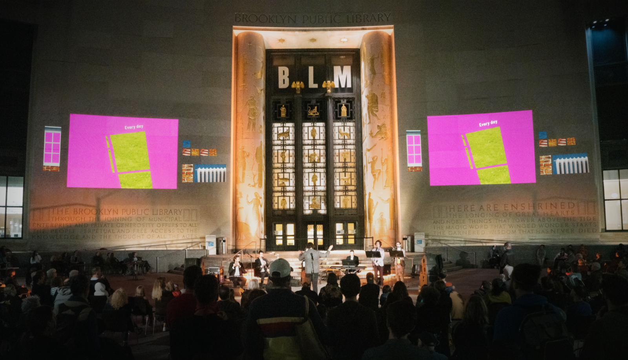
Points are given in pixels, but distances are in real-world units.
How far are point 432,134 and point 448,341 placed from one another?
18.7 meters

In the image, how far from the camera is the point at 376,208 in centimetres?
2348

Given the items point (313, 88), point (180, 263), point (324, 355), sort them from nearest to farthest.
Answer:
point (324, 355) → point (180, 263) → point (313, 88)

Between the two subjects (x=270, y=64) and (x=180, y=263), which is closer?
(x=180, y=263)

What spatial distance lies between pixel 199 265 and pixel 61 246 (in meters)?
8.80

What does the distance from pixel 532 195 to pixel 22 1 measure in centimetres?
2511

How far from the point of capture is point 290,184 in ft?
83.4

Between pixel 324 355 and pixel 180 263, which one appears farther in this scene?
pixel 180 263

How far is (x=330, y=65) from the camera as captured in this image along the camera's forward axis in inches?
1030

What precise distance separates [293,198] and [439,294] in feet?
65.0

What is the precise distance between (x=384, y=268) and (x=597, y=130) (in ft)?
43.6

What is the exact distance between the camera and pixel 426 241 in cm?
2300

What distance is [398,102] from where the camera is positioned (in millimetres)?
23891

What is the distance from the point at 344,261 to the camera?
15094 mm

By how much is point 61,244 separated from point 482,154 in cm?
1996

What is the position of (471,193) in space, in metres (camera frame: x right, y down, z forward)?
(7.64, 0.65, 22.95)

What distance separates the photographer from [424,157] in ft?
76.9

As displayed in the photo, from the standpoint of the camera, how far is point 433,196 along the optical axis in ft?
76.5

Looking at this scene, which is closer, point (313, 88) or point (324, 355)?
point (324, 355)

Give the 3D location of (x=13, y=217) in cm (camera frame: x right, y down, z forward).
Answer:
(-1353, 171, 2139)

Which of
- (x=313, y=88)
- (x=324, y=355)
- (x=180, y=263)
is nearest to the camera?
(x=324, y=355)

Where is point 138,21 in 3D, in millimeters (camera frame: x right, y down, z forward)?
(-8540, -7718, 23125)

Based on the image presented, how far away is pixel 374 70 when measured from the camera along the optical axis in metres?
24.2
